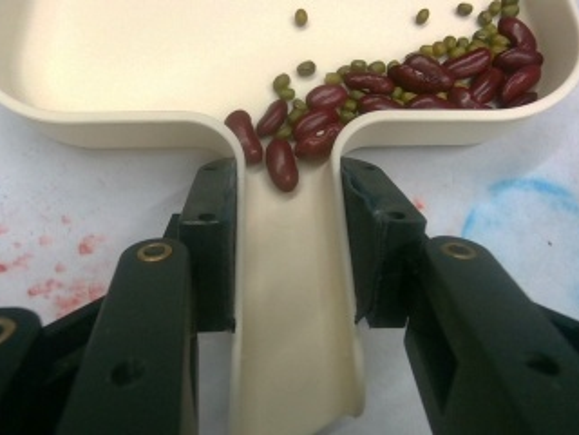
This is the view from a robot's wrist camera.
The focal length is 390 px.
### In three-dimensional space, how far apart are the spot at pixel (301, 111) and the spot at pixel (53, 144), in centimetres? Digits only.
8

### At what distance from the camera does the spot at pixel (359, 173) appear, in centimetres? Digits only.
9

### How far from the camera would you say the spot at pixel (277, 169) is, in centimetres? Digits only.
10

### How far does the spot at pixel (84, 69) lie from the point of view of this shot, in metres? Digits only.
0.12

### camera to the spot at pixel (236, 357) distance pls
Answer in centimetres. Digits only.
9

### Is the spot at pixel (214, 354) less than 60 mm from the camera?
no

